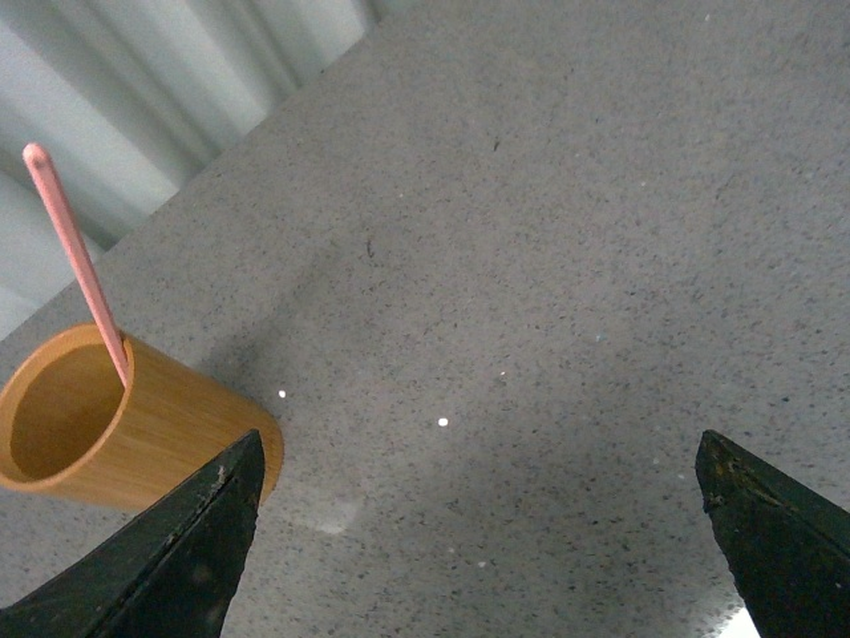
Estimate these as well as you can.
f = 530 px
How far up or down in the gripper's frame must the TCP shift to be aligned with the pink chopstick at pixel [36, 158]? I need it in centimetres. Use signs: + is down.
-2.9

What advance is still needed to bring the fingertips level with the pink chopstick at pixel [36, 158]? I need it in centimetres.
11.1

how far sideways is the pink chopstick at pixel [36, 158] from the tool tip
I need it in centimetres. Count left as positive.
14.4

